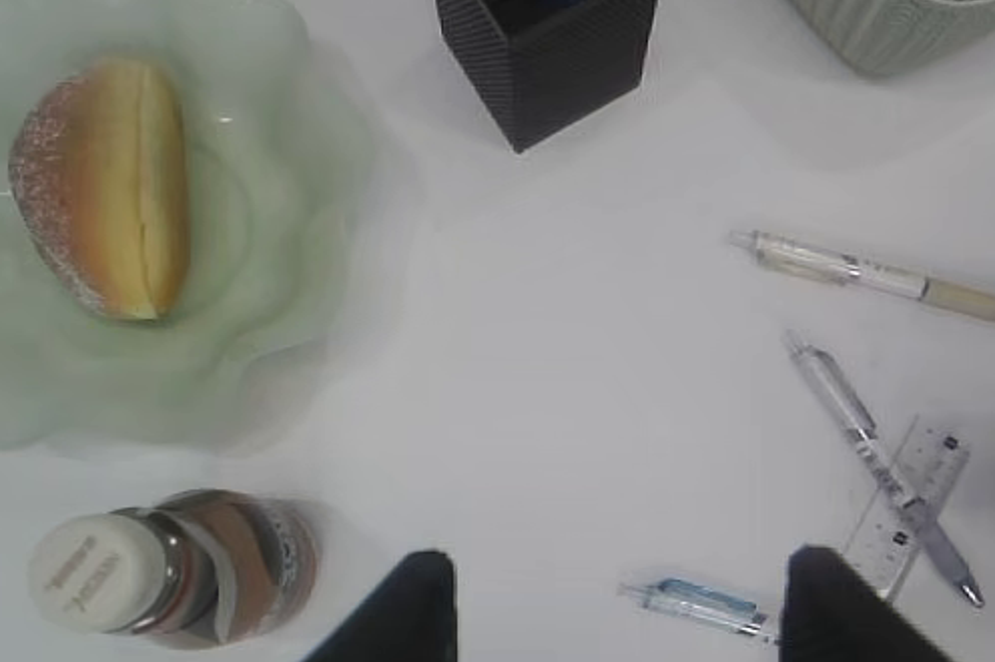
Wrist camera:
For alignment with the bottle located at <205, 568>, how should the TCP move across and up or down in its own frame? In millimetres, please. 128 mm to the left; 101 mm down
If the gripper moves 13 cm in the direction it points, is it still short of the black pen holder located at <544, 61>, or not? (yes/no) yes
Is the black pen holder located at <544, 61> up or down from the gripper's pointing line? up
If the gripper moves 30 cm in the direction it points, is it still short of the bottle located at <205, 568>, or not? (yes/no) no
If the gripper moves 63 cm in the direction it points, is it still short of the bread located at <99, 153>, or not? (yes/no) no
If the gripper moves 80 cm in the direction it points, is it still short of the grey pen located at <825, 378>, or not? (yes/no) no
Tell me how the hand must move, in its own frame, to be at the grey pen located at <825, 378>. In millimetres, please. 98 mm to the right; 97 mm down; 318 mm forward
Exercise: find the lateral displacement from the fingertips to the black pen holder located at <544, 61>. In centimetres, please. 2.7 cm to the left
